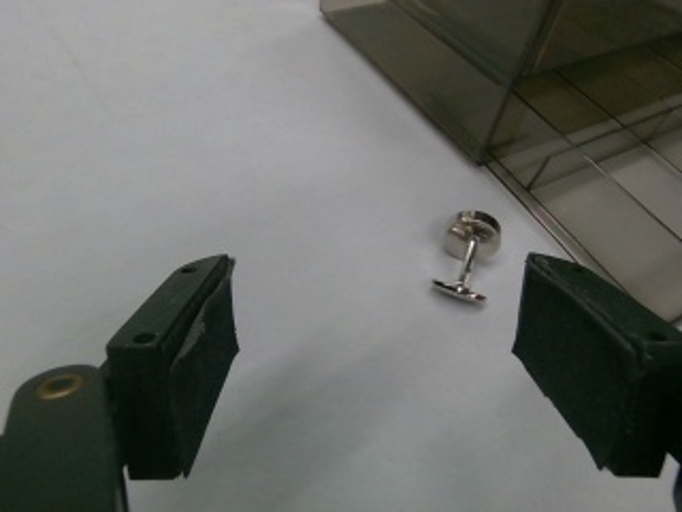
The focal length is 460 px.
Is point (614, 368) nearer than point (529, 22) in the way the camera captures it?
Yes

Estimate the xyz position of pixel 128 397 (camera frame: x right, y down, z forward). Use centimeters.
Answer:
(-3.0, 2.0, 6.4)

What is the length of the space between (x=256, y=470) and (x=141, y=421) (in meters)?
0.06

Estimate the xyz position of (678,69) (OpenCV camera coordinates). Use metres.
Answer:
(0.182, -0.101, 0.251)

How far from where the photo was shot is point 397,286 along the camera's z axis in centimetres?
14.8

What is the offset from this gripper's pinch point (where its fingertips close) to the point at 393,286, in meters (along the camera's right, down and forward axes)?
(0.009, 0.002, 0.035)

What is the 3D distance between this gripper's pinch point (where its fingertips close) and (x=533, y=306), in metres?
0.04

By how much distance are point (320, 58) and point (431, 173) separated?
0.09 meters

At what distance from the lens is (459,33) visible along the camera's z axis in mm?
167

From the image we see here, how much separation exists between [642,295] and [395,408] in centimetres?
9.6

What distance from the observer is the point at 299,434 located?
118 millimetres

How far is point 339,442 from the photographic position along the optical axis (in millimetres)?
118

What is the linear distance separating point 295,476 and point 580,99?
0.21 meters

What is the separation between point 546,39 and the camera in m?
0.15

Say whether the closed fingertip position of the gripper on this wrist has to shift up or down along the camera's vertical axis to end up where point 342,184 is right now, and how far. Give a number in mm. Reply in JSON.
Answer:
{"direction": "up", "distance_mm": 34}

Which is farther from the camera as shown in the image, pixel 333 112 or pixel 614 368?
pixel 333 112

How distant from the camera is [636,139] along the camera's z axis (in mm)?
209

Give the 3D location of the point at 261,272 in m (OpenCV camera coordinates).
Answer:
(-0.025, 0.005, 0.146)

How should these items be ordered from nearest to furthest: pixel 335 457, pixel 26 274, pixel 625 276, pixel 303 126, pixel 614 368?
pixel 614 368
pixel 335 457
pixel 26 274
pixel 625 276
pixel 303 126

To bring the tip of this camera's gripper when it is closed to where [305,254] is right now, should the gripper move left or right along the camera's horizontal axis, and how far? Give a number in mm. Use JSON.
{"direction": "left", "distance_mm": 19}

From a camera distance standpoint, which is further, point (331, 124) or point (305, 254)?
point (331, 124)

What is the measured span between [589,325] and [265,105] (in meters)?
0.16

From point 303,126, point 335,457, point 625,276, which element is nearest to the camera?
point 335,457

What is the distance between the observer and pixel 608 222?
0.575 feet

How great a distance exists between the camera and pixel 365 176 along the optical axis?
177mm

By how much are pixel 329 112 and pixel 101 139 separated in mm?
91

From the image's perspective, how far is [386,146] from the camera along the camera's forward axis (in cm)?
18.8
